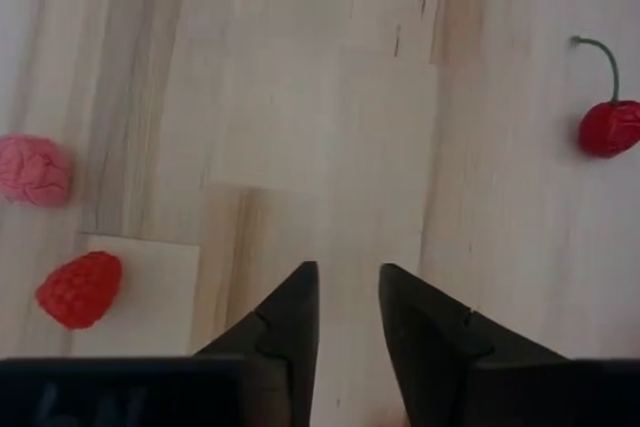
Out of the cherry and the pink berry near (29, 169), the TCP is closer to the pink berry.
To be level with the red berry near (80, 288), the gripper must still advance 0.015 m.
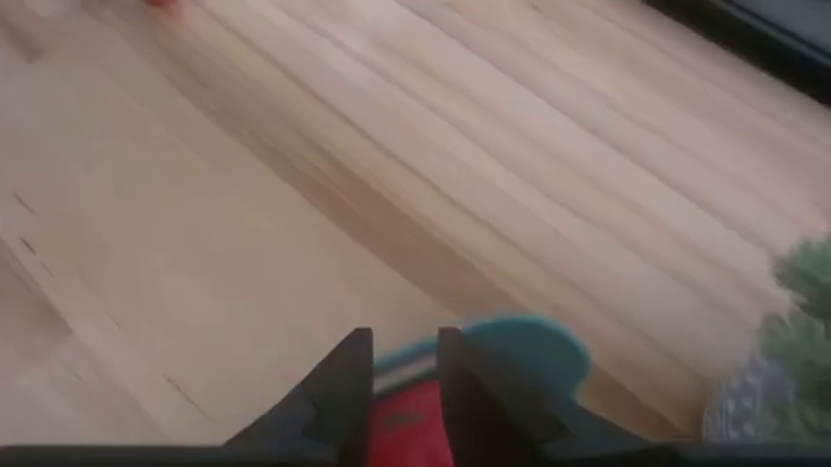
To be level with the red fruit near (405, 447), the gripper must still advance 0.012 m.
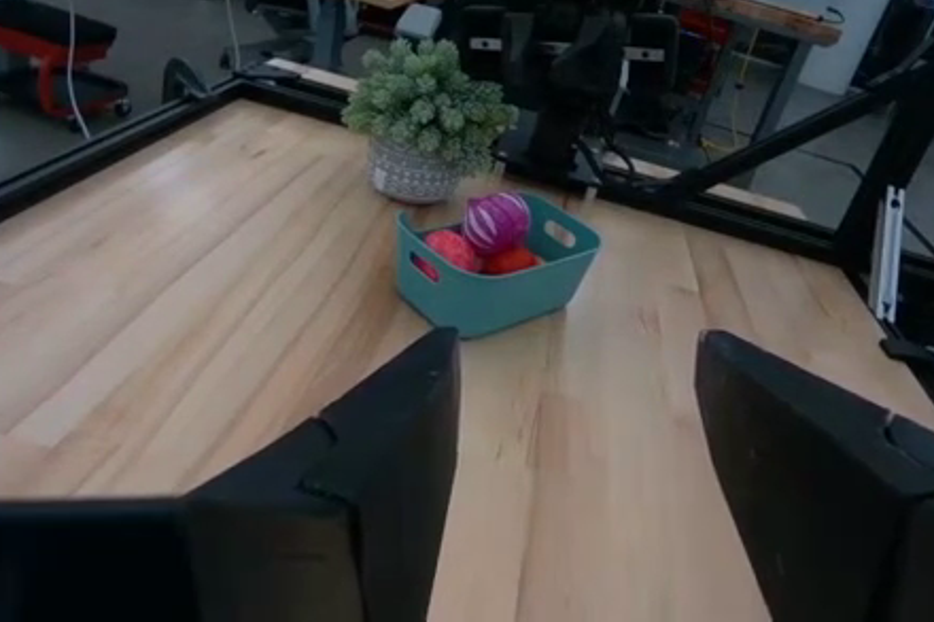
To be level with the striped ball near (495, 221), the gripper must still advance 0.397 m.
